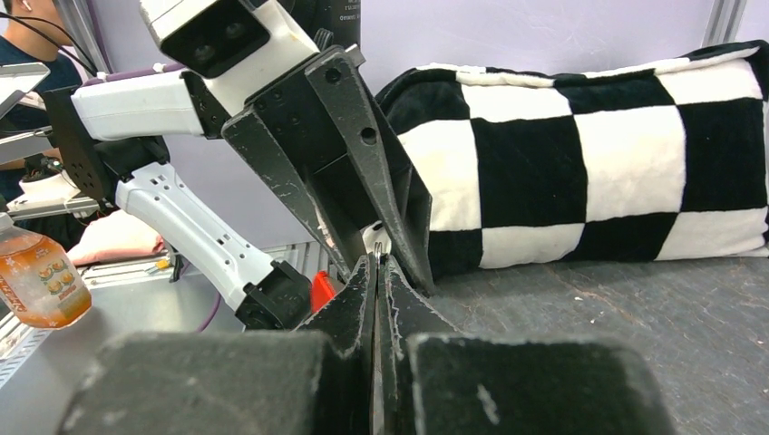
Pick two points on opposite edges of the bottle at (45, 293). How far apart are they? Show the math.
Actual size ≈ 15.2 cm
Edges: (45, 236), (45, 328)
Size in the image = 328 - 236 = 92 px
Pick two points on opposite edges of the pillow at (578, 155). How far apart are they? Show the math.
Actual size ≈ 28.7 cm
Edges: (573, 74), (585, 259)
Size in the image = sqrt((585 - 573)^2 + (259 - 74)^2) = 185 px
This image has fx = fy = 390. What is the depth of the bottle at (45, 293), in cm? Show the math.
Depth = focal length * actual size / size in the image = 390 * 15.2 / 92 = 64.4 cm
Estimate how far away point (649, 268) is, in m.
0.619
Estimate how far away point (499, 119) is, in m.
0.553
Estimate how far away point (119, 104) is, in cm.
37.3
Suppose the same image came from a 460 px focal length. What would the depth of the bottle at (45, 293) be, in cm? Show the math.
Depth = focal length * actual size / size in the image = 460 * 15.2 / 92 = 76.0 cm
